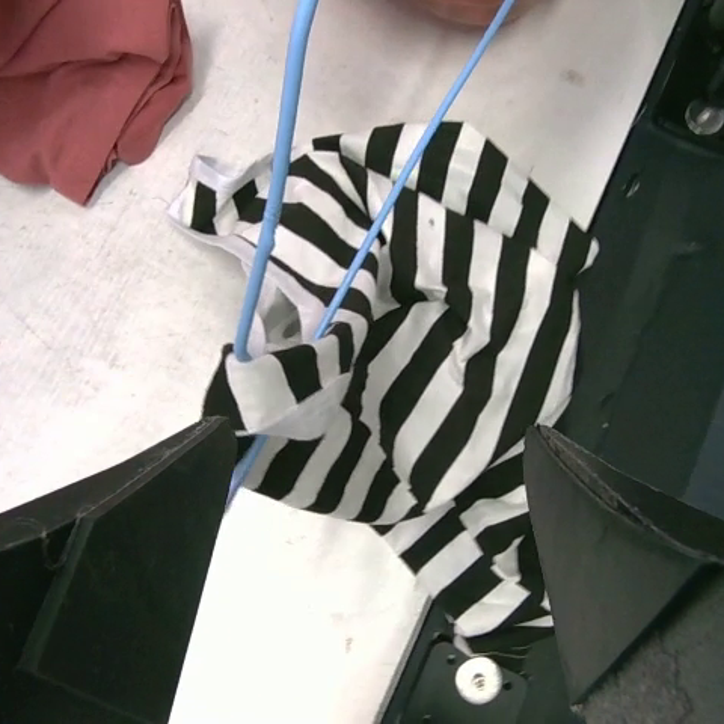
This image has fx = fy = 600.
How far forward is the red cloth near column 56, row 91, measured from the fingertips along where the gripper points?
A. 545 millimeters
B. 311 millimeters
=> B
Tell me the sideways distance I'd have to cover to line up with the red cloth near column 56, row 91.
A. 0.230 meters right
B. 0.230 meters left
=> B
